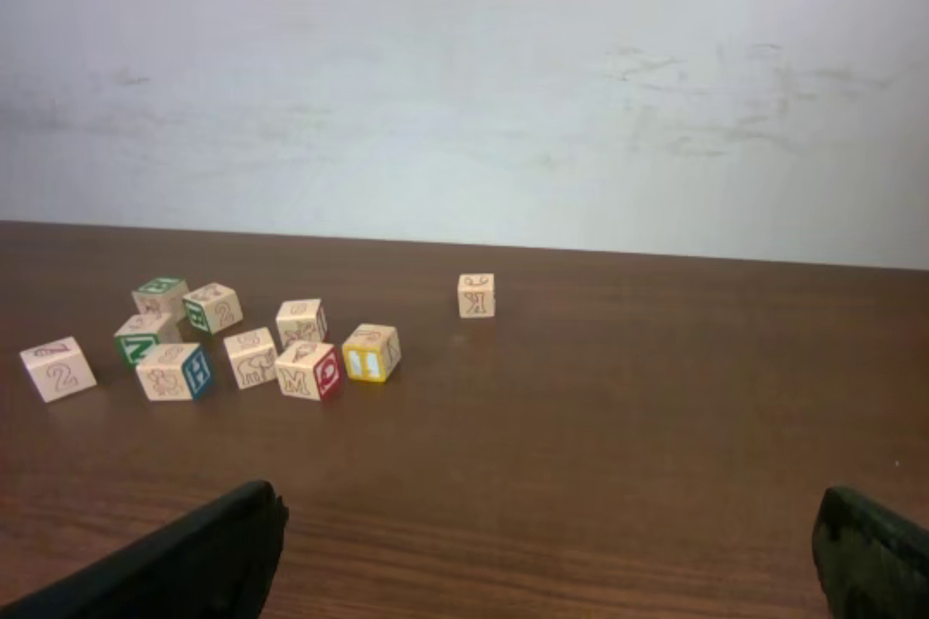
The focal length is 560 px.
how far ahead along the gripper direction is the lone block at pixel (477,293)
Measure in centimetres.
37.4 centimetres

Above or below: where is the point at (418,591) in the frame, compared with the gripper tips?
Below

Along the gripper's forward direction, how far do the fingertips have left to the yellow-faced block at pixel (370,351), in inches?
11.0 inches

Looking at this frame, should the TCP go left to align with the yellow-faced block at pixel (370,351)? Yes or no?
Yes

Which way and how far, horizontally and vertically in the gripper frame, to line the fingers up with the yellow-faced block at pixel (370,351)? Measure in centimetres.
Left: 12.8 centimetres, then down: 12.5 centimetres

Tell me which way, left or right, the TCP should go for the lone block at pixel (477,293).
Left

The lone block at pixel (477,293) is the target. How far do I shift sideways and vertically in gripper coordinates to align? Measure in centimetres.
Left: 6.2 centimetres, then down: 11.9 centimetres

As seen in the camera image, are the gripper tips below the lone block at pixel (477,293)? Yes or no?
Yes

